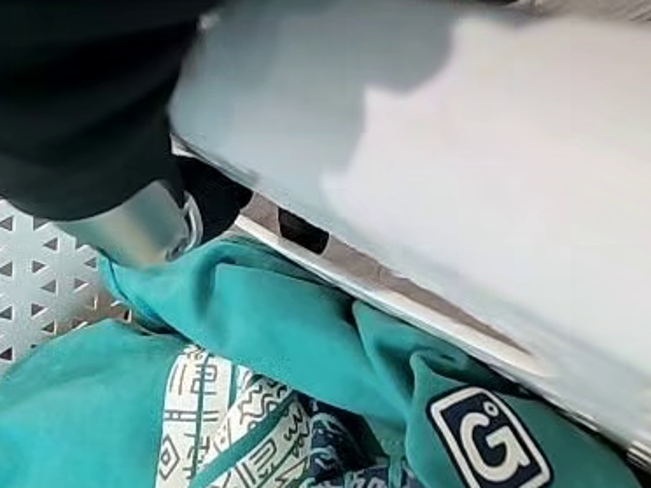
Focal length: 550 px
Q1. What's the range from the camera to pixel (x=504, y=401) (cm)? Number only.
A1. 11.9

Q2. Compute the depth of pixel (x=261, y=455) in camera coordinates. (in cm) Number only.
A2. 19.5

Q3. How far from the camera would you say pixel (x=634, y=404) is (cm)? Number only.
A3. 7.0

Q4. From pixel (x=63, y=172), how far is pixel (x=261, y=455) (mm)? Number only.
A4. 151

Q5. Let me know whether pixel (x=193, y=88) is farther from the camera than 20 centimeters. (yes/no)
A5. No

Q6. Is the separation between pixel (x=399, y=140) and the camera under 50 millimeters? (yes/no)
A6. No

